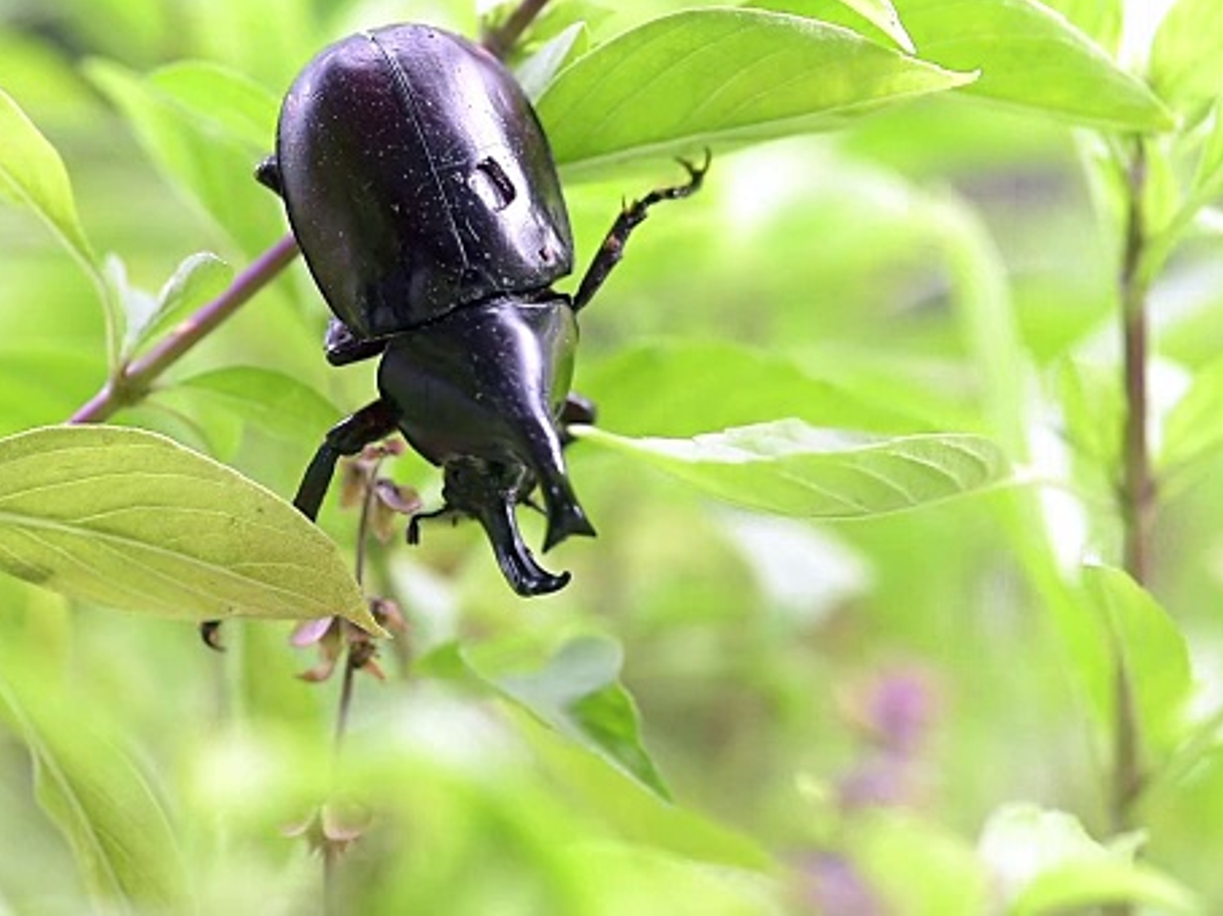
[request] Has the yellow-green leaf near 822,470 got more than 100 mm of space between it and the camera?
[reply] yes
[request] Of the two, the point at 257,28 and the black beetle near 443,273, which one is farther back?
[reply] I think the point at 257,28.
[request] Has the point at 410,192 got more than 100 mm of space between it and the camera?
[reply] yes
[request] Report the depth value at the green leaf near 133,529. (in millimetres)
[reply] 201 mm.
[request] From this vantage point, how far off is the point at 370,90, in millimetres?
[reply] Looks like 221 mm.
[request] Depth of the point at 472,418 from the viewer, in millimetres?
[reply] The camera is 218 mm from the point at 472,418.
